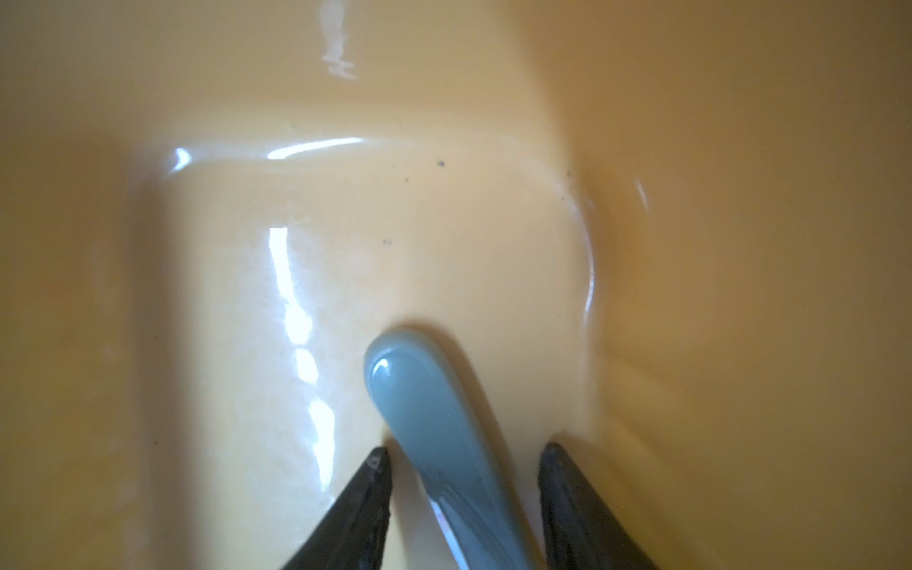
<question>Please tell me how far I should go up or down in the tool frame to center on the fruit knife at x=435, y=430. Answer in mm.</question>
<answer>12 millimetres up</answer>
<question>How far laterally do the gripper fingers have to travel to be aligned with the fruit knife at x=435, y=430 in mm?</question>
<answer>7 millimetres left</answer>
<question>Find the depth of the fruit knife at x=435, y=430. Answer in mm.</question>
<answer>91 millimetres</answer>
